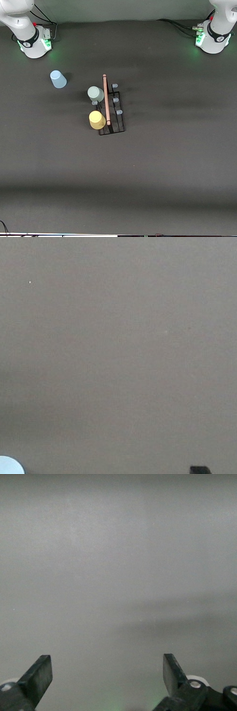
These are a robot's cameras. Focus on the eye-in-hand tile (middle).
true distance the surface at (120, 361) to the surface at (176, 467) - 8.6 inches.
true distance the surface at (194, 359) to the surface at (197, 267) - 5.7 inches.
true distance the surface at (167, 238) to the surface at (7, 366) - 12.4 inches.
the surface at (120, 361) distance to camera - 23.1 inches.
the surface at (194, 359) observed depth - 23.4 inches.
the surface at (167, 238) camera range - 21.3 inches.
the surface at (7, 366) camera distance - 22.5 inches.
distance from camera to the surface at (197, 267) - 21.9 inches.
